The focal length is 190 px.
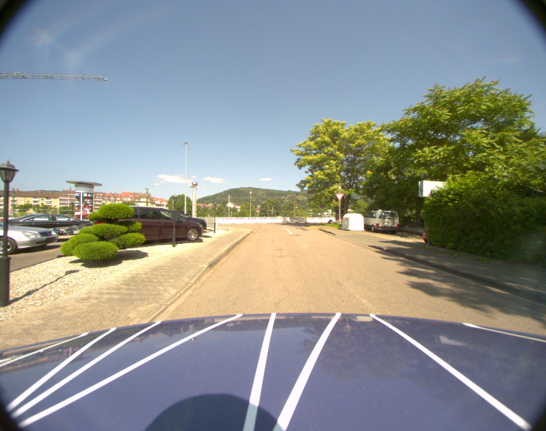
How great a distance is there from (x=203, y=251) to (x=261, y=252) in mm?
2541

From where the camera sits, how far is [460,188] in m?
7.41

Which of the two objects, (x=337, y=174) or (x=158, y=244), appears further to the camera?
(x=337, y=174)

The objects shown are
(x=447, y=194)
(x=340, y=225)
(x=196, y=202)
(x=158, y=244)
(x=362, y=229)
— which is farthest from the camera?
(x=340, y=225)

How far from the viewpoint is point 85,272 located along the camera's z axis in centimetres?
488

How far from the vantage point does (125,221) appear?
5.36 m

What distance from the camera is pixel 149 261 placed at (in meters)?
6.34

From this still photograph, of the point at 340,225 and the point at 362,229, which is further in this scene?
the point at 340,225

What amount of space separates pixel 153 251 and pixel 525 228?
11915 mm

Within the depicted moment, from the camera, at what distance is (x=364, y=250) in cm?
908

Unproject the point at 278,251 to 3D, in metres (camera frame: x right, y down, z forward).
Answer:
(0.21, 1.54, 8.75)

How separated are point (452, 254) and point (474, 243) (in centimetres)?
97

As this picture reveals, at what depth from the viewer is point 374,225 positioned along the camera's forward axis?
1602 centimetres

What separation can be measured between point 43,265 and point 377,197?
20.6m

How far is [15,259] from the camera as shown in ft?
22.6

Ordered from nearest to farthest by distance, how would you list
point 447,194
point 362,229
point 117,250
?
point 117,250
point 447,194
point 362,229

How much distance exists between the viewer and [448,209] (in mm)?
7377

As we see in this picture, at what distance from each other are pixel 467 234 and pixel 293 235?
971 cm

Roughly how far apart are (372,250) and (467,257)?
318 centimetres

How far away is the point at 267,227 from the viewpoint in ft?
79.2

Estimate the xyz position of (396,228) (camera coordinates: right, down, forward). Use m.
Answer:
(9.73, 0.82, 15.28)

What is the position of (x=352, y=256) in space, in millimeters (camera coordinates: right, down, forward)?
(3154, 1550, 7732)

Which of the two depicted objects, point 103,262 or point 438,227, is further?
point 438,227
